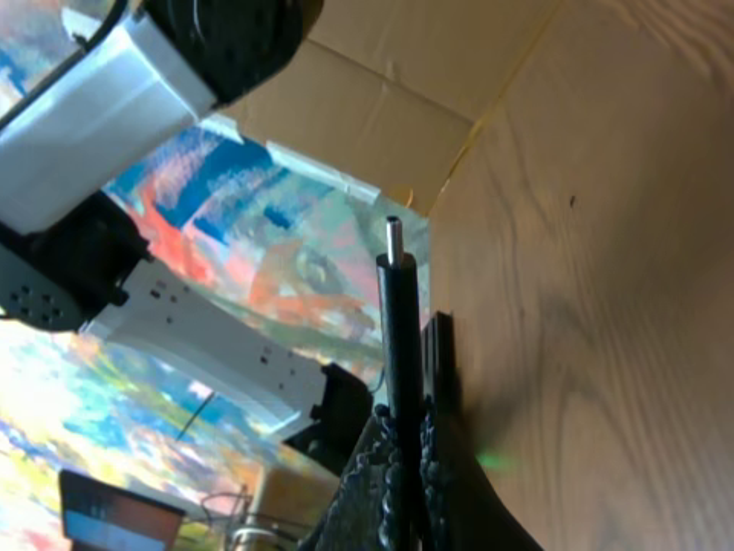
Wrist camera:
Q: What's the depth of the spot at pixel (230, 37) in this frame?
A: 23 centimetres
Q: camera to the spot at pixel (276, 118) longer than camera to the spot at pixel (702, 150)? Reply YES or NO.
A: YES
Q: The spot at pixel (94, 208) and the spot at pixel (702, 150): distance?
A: 44 centimetres
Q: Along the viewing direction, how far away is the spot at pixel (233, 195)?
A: 103 centimetres
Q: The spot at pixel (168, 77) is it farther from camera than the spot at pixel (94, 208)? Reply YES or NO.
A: NO
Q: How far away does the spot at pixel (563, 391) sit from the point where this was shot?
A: 38 centimetres
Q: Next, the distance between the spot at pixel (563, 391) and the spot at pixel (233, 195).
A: 81 centimetres
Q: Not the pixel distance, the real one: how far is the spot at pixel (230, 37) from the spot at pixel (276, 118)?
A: 70 centimetres
